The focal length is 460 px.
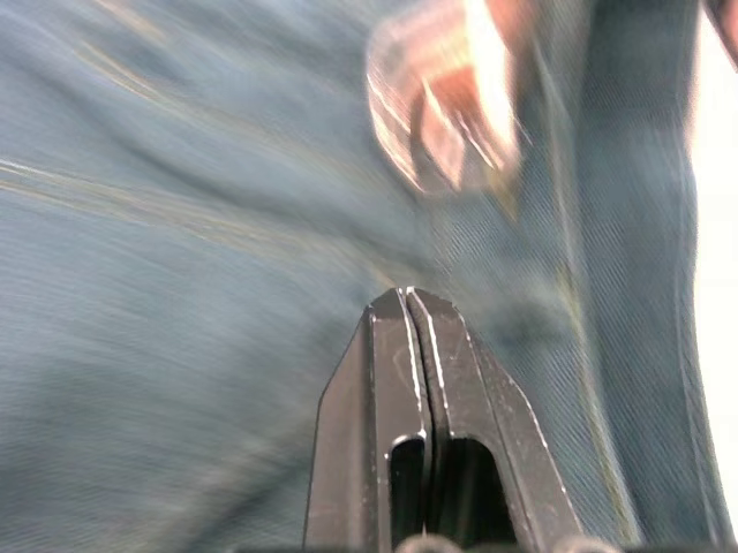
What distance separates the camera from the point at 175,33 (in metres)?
0.156

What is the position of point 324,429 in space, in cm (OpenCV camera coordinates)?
(-0.6, 2.0, 5.9)

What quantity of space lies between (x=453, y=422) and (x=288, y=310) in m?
0.055

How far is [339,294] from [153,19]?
125 mm

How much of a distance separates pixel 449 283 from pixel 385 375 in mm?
54

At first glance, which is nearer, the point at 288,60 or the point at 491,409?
the point at 491,409

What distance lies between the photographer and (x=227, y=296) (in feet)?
0.340

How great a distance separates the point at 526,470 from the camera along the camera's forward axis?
5.6cm

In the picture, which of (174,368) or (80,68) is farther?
(80,68)

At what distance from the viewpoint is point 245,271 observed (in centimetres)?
10.8

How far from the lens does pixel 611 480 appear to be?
9.2cm

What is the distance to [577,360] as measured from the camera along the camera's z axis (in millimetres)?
102

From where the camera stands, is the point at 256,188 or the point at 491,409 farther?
the point at 256,188

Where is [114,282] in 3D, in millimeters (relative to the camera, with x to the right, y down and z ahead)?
(-57, 2, 102)

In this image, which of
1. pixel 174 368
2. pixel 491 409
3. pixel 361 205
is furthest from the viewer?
pixel 361 205

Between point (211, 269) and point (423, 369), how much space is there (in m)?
0.062

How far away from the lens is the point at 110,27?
153mm

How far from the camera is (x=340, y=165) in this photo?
13.6 cm

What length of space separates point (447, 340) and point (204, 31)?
147 mm

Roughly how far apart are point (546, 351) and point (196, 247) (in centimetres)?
8.5

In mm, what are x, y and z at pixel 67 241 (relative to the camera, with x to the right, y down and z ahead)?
(-72, -7, 108)

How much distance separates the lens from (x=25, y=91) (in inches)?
5.31

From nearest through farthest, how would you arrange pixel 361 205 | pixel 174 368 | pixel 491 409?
pixel 491 409, pixel 174 368, pixel 361 205
